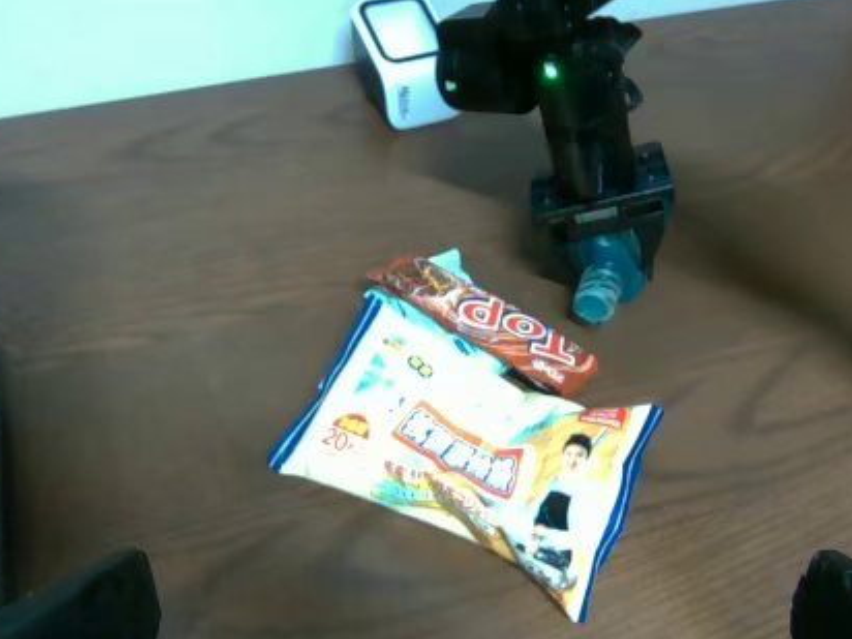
In this picture, the snack bag at pixel [491, 460] is left of the gripper or right? Reply in plain English. Right for the snack bag at pixel [491, 460].
In the approach direction, what's the distance between the fingertips and the packet at pixel [472, 311]? Reply in plain English. I'd say 378 mm.
